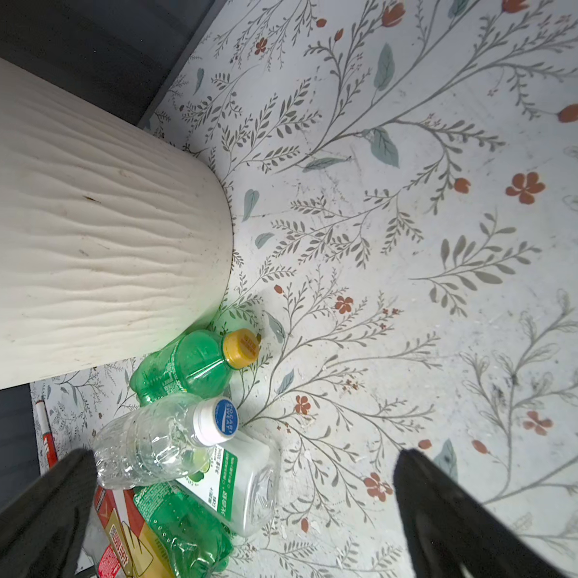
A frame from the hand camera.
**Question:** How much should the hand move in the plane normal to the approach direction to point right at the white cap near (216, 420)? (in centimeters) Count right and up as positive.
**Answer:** [-2.0, -10.4]

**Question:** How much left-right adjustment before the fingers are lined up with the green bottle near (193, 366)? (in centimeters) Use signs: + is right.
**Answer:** -4.5

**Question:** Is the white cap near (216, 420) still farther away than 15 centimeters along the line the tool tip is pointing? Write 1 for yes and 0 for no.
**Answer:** 0

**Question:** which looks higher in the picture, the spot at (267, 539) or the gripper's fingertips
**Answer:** the gripper's fingertips

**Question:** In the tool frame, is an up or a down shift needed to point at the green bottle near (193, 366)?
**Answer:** down

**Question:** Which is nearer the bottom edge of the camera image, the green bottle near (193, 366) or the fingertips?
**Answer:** the fingertips

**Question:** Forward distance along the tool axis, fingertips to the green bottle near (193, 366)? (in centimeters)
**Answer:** 17.0

